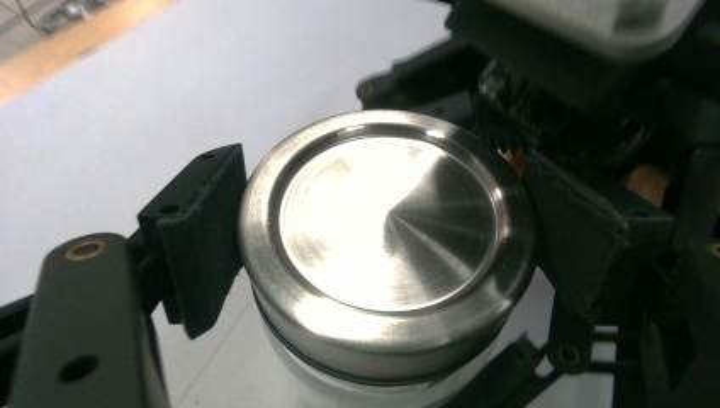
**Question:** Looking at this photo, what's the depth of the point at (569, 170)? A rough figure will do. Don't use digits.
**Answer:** Nine centimetres

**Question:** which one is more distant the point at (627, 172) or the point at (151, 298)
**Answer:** The point at (627, 172)

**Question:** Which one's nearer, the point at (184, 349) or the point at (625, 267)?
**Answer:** The point at (625, 267)

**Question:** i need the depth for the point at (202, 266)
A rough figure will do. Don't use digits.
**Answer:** Eight centimetres

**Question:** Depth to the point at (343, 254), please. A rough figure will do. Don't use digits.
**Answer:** Eight centimetres

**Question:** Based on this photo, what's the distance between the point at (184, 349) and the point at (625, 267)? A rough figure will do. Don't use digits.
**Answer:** Twenty-one centimetres

